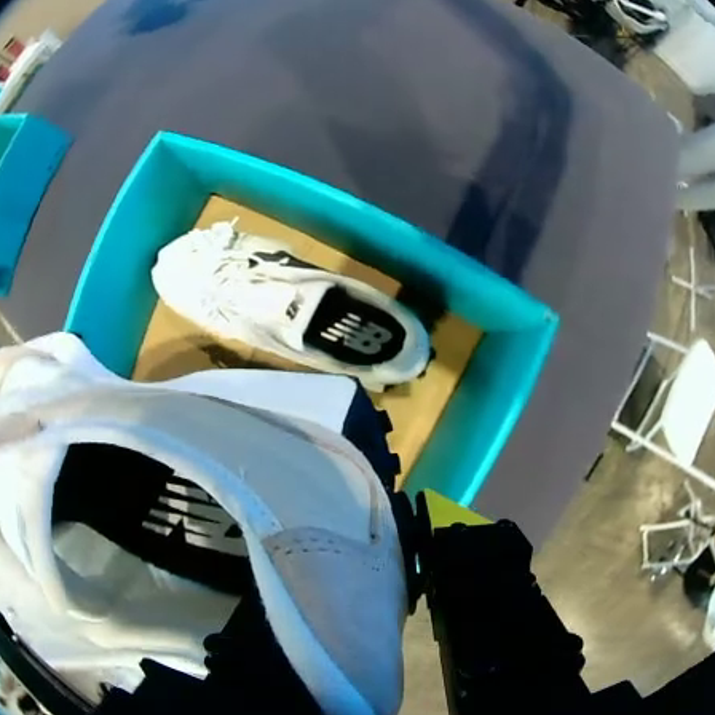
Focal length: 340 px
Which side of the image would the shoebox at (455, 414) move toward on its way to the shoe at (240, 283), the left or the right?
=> left
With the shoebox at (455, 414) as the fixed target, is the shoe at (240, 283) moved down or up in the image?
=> down
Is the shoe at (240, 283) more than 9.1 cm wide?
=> no
